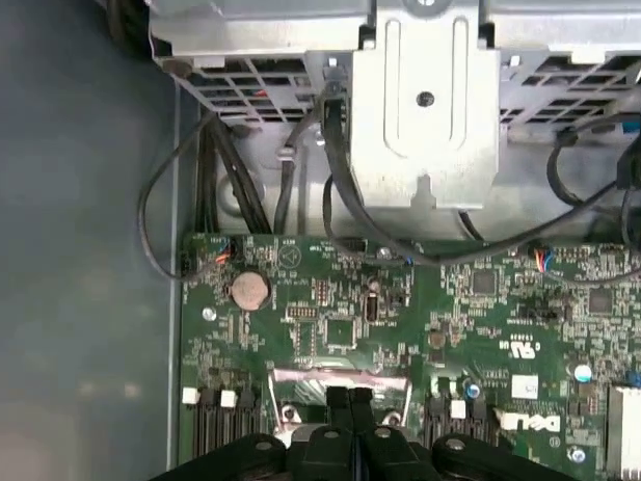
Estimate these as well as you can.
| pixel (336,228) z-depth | 9.1 in |
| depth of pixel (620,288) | 8.1 in |
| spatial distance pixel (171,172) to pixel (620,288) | 9.4 in |
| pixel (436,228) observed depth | 9.0 in |
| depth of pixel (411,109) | 5.4 in |
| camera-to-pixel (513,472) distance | 3.7 in |
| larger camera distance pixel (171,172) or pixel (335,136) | pixel (171,172) |
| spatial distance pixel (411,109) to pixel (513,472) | 4.2 in |
